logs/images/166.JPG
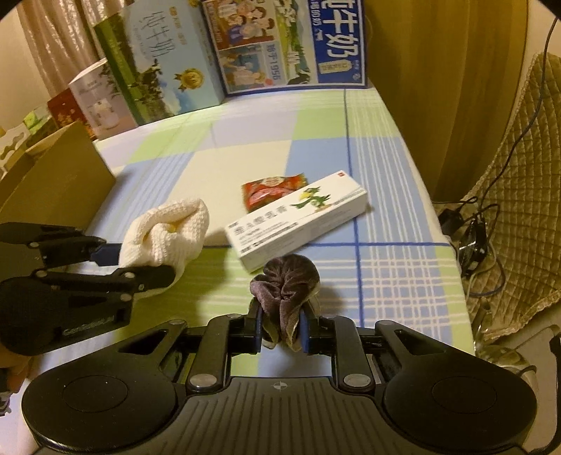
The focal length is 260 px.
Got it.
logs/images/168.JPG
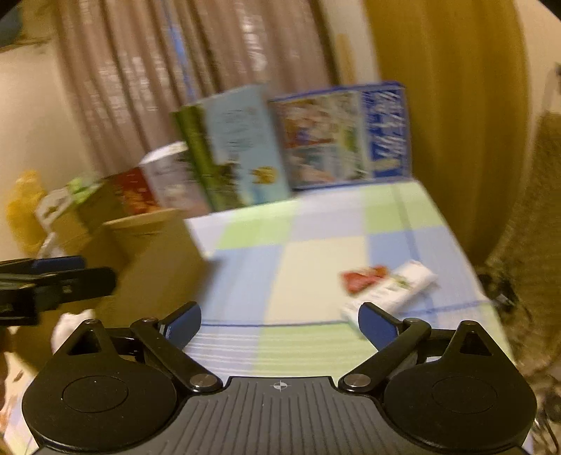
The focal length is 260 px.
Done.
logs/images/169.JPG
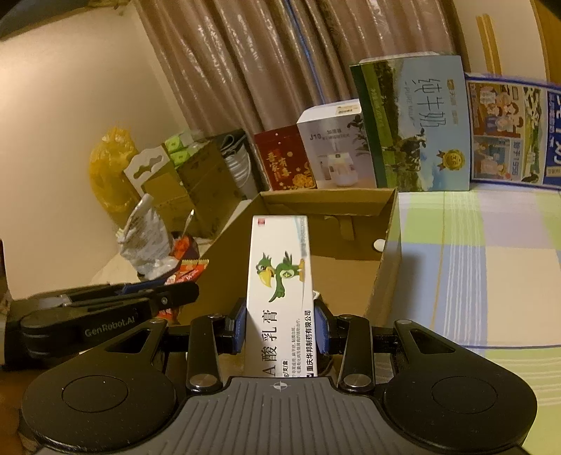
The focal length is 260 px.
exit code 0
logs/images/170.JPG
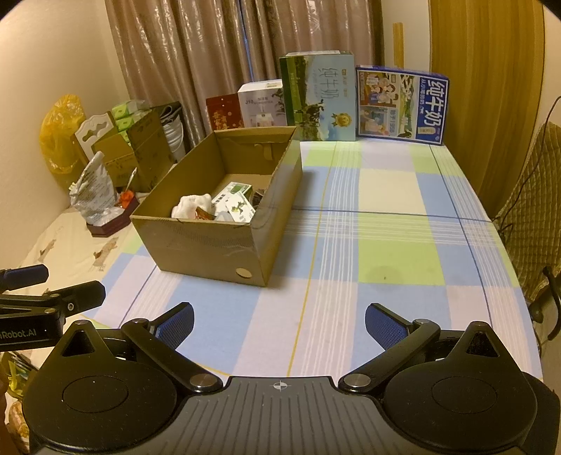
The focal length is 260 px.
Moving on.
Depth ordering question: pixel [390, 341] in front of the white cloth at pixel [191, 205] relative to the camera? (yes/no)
yes

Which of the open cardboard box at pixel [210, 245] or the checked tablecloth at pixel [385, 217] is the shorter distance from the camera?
the open cardboard box

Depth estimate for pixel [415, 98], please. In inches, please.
24 inches

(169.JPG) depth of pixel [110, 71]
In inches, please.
46 inches

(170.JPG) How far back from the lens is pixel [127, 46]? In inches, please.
51 inches

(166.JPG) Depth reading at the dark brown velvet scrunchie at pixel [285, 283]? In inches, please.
5 inches

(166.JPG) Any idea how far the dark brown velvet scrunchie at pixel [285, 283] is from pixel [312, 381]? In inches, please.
3 inches

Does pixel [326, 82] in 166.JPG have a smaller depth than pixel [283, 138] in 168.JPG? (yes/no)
yes

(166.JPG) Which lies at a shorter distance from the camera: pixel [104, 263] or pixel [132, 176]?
pixel [104, 263]

